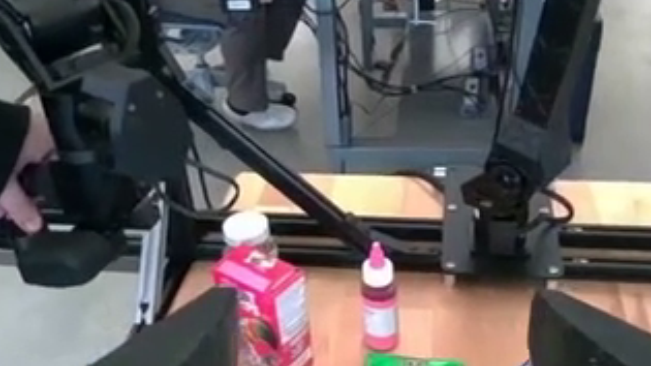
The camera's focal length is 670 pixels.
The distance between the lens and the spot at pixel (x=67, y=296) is 7 ft.
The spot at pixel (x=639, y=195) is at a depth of 3 ft.
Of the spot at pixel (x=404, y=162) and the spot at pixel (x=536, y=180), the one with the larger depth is the spot at pixel (x=404, y=162).
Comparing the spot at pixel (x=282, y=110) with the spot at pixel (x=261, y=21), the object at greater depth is the spot at pixel (x=282, y=110).
